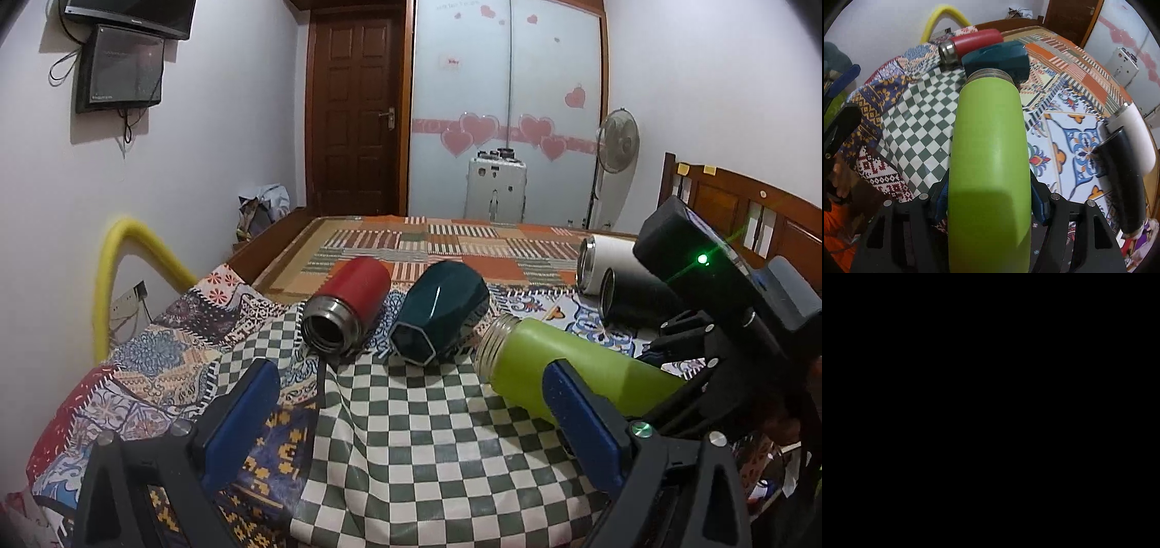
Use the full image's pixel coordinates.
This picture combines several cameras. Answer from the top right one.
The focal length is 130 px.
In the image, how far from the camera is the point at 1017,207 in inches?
2.72

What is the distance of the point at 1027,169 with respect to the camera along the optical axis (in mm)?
86

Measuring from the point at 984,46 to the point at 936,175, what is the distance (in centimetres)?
22.5

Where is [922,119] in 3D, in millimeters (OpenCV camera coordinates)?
(-94, -29, 168)

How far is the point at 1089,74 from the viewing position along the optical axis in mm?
549

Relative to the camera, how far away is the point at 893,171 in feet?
0.642

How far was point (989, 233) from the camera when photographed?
6.0 cm

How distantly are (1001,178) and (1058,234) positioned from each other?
0.046 meters

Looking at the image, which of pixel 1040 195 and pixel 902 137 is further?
pixel 902 137

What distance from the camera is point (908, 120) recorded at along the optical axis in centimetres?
16.7

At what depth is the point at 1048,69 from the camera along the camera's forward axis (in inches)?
9.29

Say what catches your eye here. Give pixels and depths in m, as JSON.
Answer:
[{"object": "green cup", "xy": [990, 159], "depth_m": 0.078}]

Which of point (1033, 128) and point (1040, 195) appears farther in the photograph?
point (1033, 128)

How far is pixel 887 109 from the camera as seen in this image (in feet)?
0.562

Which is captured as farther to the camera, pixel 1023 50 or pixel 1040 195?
pixel 1023 50

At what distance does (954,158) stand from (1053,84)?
0.758ft

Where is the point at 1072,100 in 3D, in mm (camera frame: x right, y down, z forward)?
(159, -74, 201)

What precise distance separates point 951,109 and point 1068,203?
0.574 feet
